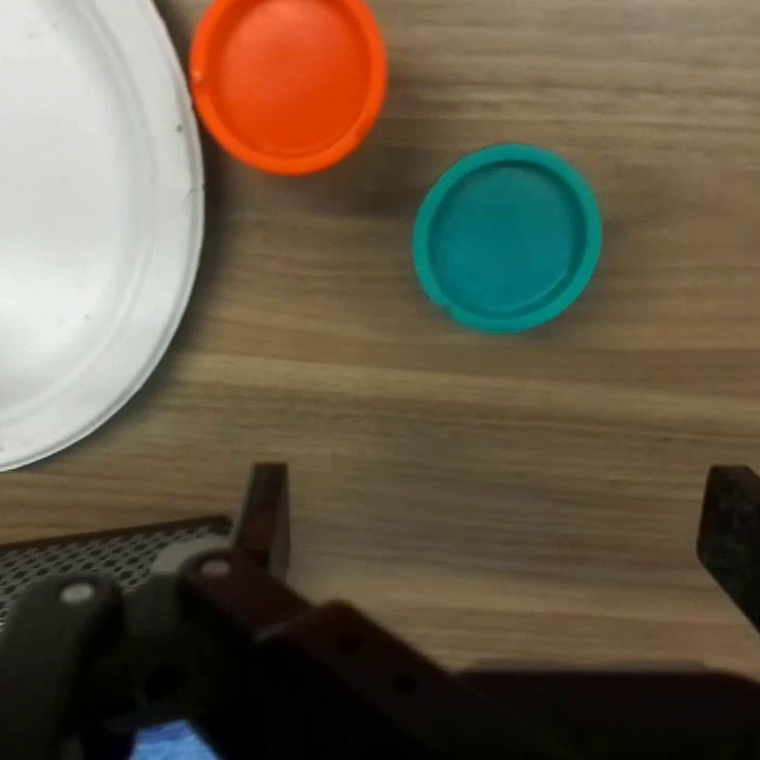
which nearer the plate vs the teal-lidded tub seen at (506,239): teal-lidded tub
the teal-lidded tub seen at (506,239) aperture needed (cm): 5
